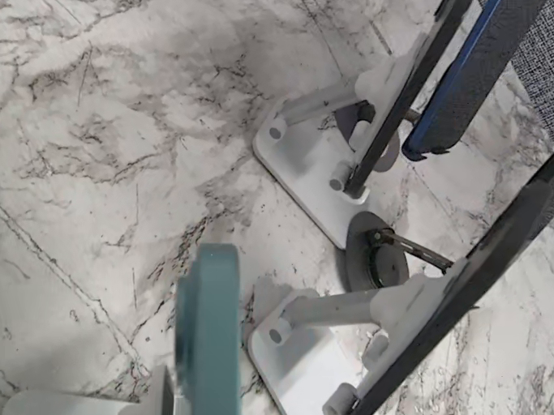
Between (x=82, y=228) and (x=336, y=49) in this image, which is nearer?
(x=82, y=228)

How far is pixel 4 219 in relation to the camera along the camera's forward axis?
261 mm

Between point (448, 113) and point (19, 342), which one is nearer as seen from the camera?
point (19, 342)

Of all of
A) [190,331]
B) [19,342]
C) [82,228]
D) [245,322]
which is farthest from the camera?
[245,322]

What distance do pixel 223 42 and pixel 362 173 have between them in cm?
14.5

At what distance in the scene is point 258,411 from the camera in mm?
336

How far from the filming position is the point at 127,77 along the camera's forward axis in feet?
1.111

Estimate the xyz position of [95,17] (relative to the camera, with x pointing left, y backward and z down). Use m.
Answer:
(0.119, -0.335, -0.116)

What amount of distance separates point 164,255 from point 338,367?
142mm

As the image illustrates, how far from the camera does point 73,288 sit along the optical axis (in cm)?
27.6

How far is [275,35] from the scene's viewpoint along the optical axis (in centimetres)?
45.6

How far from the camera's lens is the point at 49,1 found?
315 mm

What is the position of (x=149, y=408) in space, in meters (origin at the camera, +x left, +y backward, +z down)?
(0.040, -0.167, 0.057)

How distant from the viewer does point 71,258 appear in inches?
11.01

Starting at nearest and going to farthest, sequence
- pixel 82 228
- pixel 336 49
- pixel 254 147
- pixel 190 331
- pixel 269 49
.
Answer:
pixel 190 331 → pixel 82 228 → pixel 254 147 → pixel 269 49 → pixel 336 49

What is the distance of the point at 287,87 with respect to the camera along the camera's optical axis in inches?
17.54

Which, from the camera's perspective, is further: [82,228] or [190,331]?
[82,228]

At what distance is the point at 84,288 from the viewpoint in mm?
280

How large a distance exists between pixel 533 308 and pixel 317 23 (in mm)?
347

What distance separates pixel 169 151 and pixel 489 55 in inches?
9.96

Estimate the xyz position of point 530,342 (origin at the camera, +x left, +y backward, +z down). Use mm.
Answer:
(-238, -575, 119)

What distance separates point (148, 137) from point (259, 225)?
0.317 feet

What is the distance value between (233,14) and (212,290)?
0.375m
